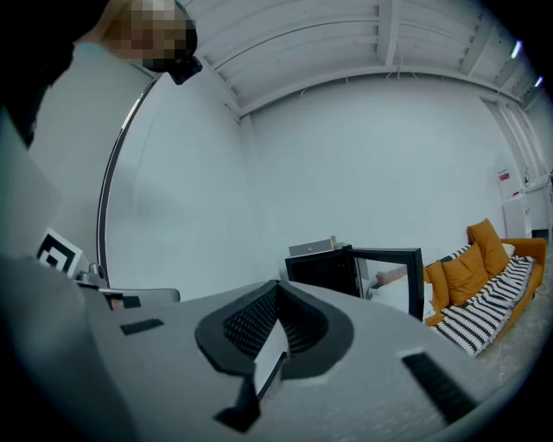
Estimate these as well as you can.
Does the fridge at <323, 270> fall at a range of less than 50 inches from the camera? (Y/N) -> Y
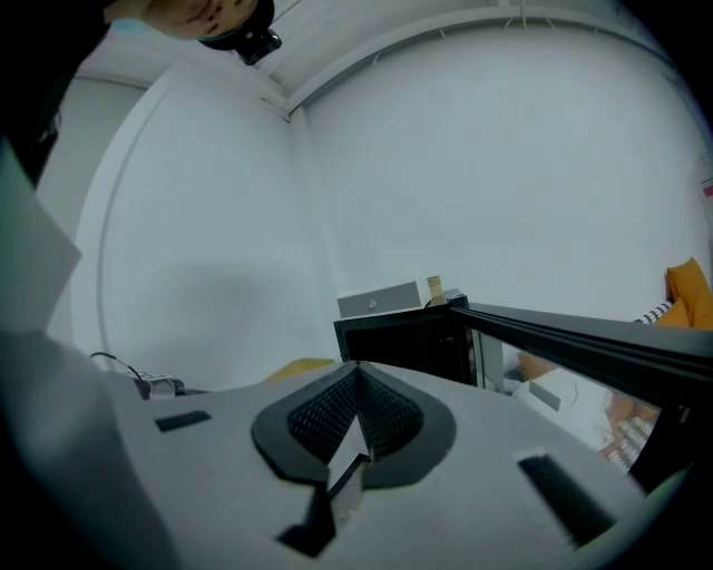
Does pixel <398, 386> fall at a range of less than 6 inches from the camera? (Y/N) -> Y
